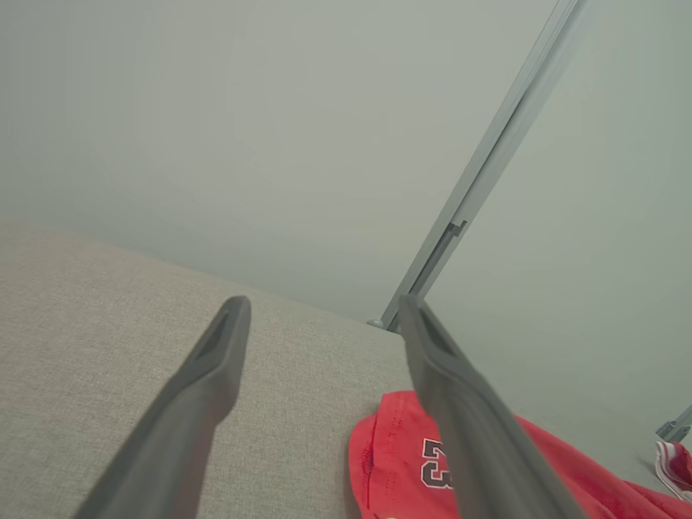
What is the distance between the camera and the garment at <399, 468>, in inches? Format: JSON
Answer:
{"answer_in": 9.8}
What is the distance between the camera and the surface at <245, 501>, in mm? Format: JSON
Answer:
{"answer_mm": 192}
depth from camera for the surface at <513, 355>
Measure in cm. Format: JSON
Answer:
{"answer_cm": 88.5}
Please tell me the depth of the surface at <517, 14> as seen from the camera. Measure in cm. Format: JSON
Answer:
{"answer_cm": 60.5}
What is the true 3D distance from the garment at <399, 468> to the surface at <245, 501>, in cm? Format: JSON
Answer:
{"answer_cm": 10.7}
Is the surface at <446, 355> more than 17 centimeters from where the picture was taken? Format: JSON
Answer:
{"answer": false}
